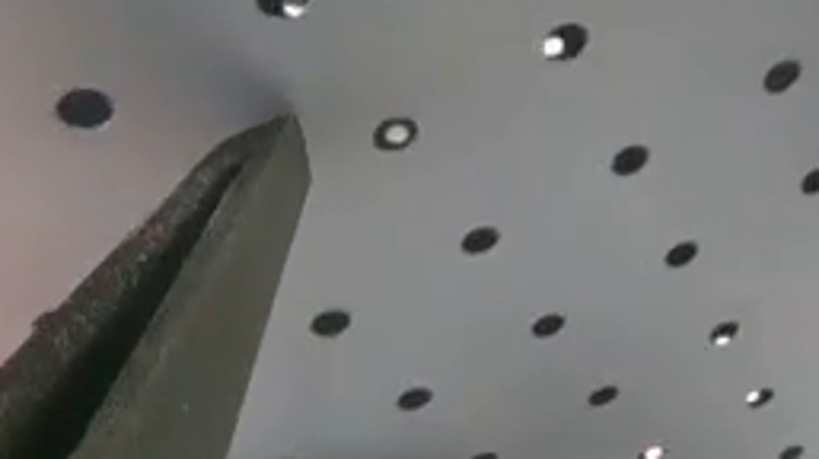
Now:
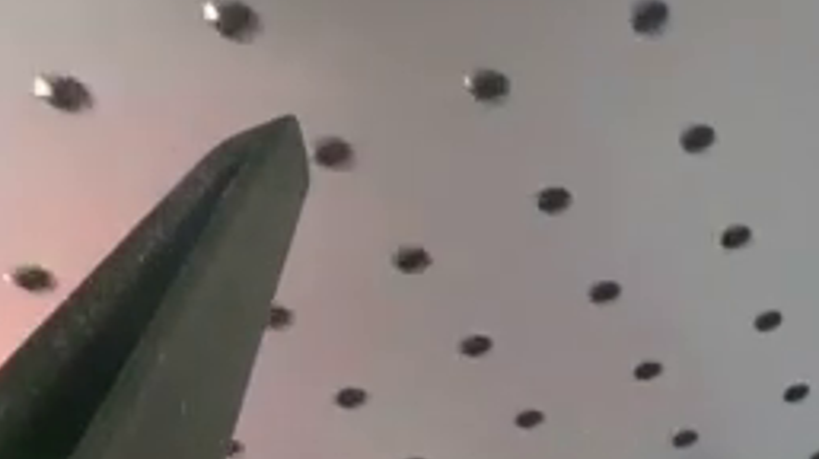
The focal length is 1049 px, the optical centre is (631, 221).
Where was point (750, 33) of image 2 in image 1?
out of view
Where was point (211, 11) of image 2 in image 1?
out of view
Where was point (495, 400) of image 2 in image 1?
out of view
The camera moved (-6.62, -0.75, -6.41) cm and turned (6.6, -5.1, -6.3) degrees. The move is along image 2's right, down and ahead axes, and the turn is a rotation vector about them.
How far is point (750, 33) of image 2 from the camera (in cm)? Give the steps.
Same point in image 1: out of view, so can't triangulate
Depth by eye ≈ 15.6 cm
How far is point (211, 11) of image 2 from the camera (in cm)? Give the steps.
Same point in image 1: out of view, so can't triangulate
Depth by eye ≈ 13.4 cm
